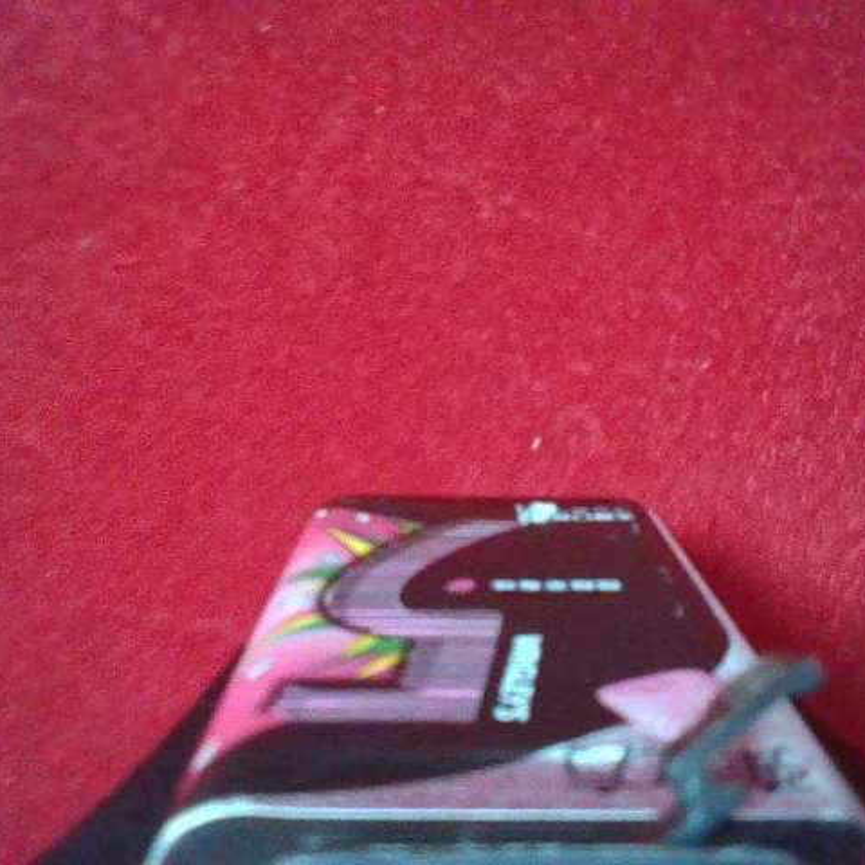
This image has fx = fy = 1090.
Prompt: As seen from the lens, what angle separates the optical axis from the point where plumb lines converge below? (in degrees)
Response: 14°.

